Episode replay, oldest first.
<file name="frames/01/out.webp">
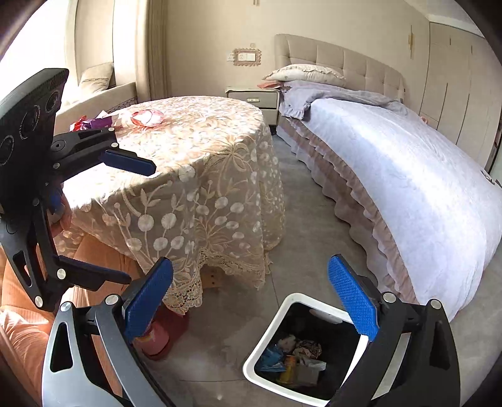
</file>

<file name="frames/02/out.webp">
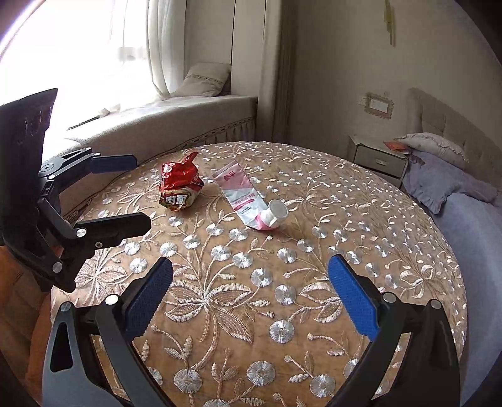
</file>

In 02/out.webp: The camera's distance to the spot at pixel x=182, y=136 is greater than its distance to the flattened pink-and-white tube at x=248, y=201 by 28.9 cm.
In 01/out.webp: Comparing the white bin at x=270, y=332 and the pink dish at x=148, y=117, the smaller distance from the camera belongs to the white bin.
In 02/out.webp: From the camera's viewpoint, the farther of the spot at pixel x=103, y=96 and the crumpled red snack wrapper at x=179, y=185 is the spot at pixel x=103, y=96.
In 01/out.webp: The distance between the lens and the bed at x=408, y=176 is 45.2 cm.
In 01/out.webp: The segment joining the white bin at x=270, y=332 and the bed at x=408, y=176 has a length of 58.6 cm.
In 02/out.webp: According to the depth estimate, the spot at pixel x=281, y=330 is 15.7 cm from the camera.
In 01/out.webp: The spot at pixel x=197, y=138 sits 32.0 cm from the camera.
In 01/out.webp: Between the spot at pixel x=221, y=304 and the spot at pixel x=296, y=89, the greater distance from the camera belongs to the spot at pixel x=296, y=89.
